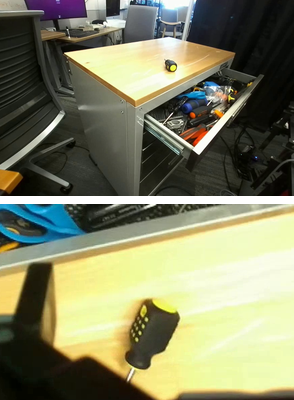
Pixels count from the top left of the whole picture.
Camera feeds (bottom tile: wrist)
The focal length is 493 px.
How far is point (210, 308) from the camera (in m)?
0.425
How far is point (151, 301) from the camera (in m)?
0.412
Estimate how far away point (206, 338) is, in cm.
43.2
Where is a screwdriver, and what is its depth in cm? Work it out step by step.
Pixel: (153, 333)
Edge pixels: (128, 334), (165, 350)
Span in the image = √((165 − 128)² + (350 − 334)²) = 40 px
True span ≈ 3.4 cm
Depth = focal length × true span / span in the image = 493 × 3.4 / 40 = 41.9 cm
